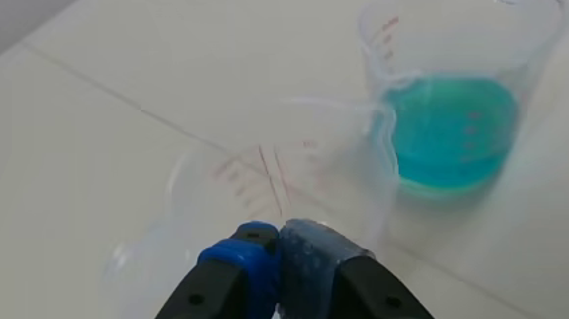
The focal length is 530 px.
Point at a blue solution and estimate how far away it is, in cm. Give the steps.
Pixel: (455, 130)
Opposite edges: (395, 133), (514, 133)
Apparent size = 514 − 395 = 119 px
Actual size ≈ 6.3 cm
Distance = focal length × actual size / apparent size = 530 × 6.3 / 119 = 28.1 cm
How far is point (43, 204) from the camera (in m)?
0.36
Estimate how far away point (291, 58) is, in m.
0.39
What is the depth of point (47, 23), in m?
0.50
